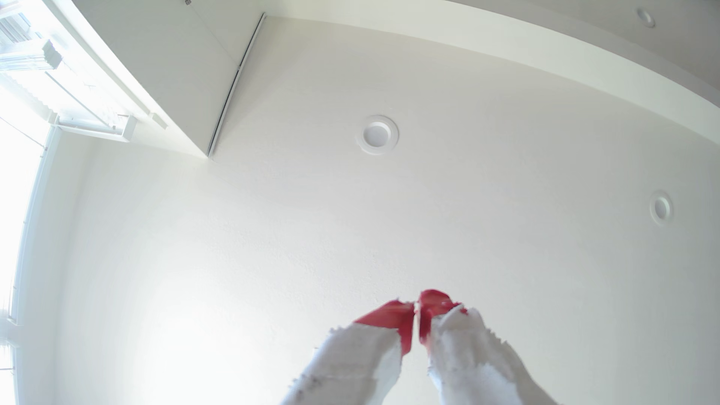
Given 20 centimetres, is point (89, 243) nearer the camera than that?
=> No
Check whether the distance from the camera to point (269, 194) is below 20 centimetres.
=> No
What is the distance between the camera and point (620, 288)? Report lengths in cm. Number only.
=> 36.9
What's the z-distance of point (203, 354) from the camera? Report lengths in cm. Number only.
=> 36.4
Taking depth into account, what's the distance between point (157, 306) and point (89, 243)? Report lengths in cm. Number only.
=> 10.9
